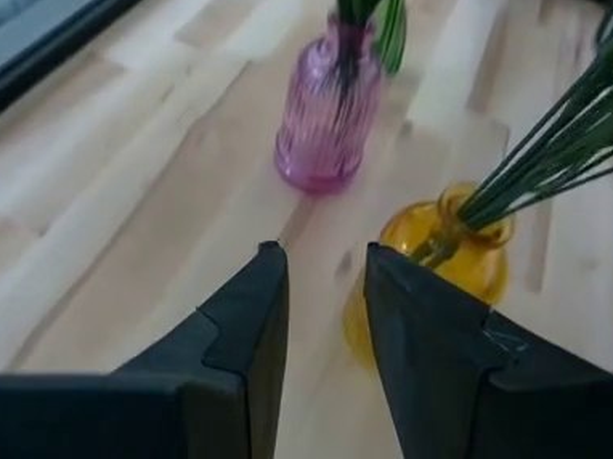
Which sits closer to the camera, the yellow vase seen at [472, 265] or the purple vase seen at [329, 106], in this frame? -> the yellow vase
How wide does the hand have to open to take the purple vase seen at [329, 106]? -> 5.7 centimetres
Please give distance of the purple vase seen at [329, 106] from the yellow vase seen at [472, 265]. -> 13.7 centimetres
